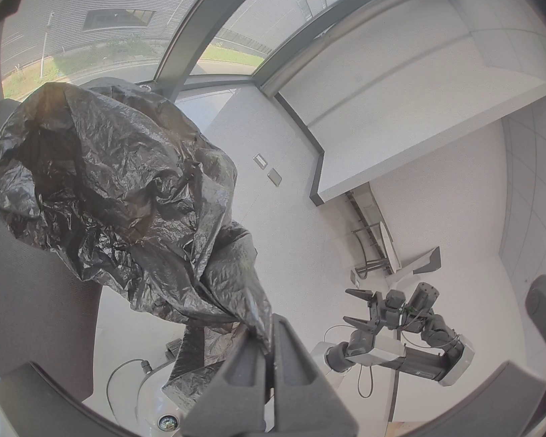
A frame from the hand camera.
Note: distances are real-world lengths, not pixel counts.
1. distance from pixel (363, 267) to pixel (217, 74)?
2.6 m
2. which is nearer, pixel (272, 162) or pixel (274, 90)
pixel (272, 162)
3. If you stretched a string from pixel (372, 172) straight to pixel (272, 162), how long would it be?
0.8 m
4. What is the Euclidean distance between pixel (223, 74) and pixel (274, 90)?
0.8 m
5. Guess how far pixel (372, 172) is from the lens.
1.3 m
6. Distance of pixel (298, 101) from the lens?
2.2 m
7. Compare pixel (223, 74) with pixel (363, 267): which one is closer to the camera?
pixel (223, 74)
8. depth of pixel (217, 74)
1.2 m
